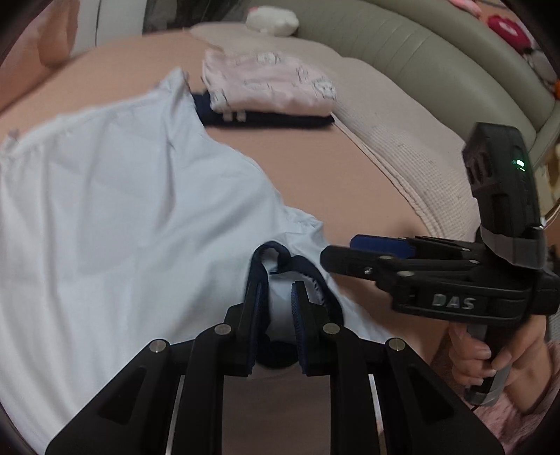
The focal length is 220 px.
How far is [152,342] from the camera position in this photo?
0.07 m

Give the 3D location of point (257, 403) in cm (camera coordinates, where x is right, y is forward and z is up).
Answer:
(-1.1, 9.8, -10.3)

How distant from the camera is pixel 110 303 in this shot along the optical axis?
0.321 feet

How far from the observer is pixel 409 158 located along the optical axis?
27.1 centimetres

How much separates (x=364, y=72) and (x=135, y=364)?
0.70m

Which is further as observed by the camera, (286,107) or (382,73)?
(382,73)

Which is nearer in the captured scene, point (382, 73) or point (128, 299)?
point (128, 299)

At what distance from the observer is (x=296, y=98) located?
243 mm

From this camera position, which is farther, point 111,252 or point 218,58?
point 218,58

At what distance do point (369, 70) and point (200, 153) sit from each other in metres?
0.63

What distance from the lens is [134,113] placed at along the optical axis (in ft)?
0.65

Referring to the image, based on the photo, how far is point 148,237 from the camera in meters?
0.13

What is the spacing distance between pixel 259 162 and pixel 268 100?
3.60 inches

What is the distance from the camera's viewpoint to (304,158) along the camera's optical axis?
0.807 ft

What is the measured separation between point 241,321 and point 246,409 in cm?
6.7

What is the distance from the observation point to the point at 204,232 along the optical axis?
134 millimetres

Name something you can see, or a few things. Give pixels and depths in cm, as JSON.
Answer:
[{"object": "pale blue shirt", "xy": [116, 210], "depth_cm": 13.2}, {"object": "navy collar", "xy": [277, 256], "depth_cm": 14.2}, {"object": "folded pink garment", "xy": [270, 84], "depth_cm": 23.7}]

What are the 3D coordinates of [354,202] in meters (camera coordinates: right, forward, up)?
(0.088, 0.229, 0.034)
